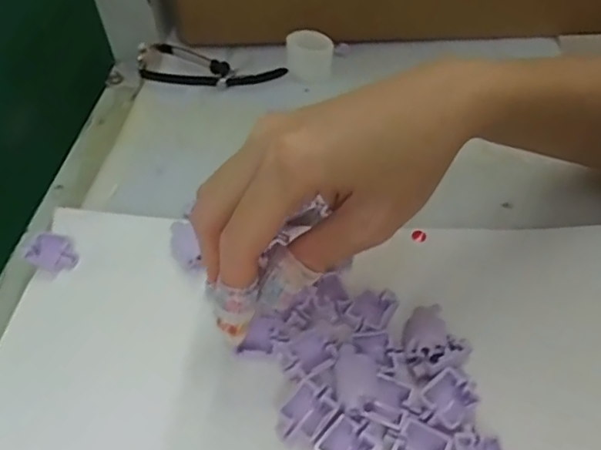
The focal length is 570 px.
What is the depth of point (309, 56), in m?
0.394
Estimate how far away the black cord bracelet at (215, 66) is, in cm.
40.7
